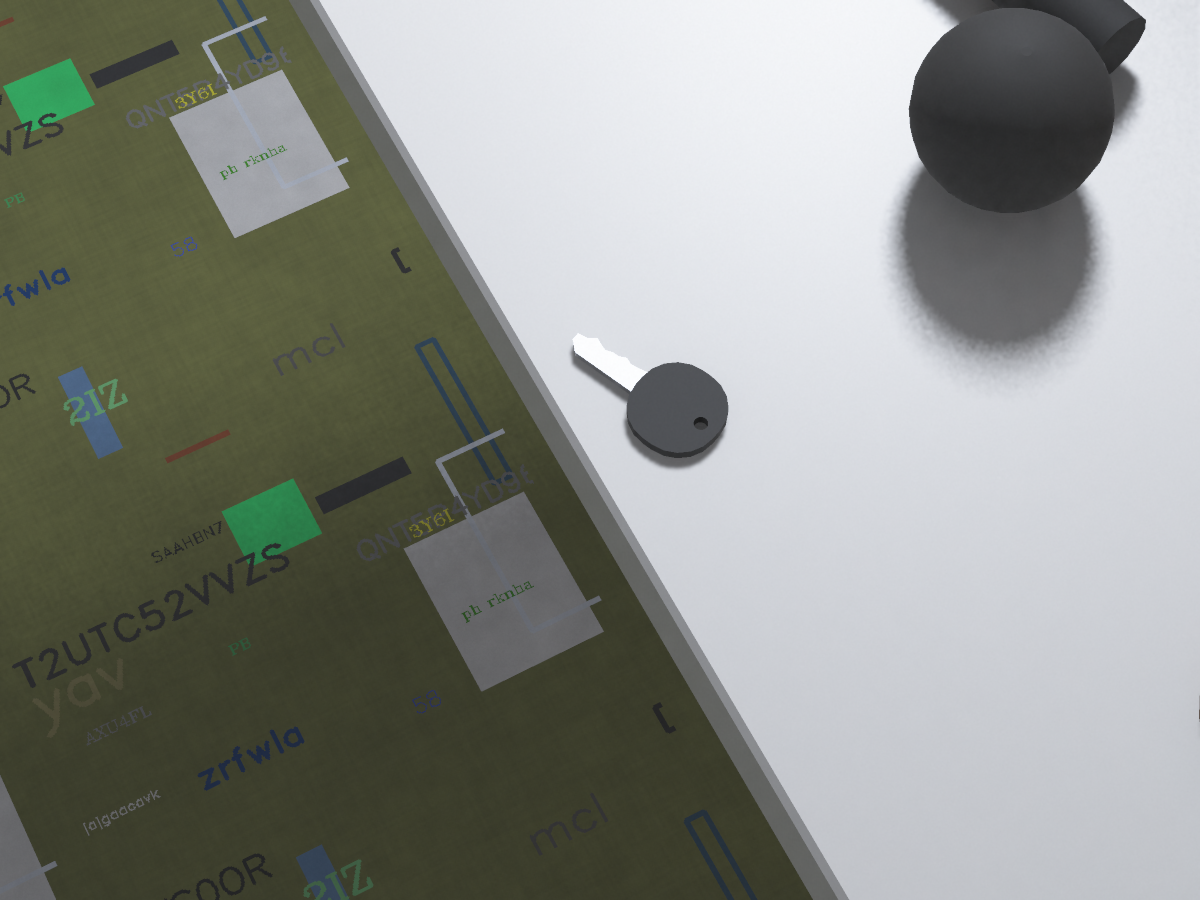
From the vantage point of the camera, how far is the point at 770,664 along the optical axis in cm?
67.7

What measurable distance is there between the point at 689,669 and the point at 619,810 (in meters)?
0.876

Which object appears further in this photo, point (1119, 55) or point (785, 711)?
point (1119, 55)

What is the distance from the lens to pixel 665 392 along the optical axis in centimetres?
70.9

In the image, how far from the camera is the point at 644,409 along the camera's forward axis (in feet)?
2.318

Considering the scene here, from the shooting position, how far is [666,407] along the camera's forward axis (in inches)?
27.83

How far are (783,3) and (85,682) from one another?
37.08 inches

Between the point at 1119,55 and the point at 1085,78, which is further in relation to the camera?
the point at 1119,55

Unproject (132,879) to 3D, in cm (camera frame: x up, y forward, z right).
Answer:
(-25.6, 153.5, -27.8)

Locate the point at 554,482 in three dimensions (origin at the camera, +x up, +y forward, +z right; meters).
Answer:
(-0.021, 1.653, -0.029)

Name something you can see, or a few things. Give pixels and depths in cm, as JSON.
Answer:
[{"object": "key", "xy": [663, 400], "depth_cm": 70.8}]

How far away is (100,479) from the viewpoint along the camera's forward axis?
5.422 ft

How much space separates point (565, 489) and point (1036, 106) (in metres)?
0.976

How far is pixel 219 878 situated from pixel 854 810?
93.8 centimetres

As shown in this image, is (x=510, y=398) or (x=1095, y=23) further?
(x=510, y=398)

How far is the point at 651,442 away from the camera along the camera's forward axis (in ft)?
2.303

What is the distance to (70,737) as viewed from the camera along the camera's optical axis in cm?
157.5

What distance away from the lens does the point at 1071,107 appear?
0.695 meters
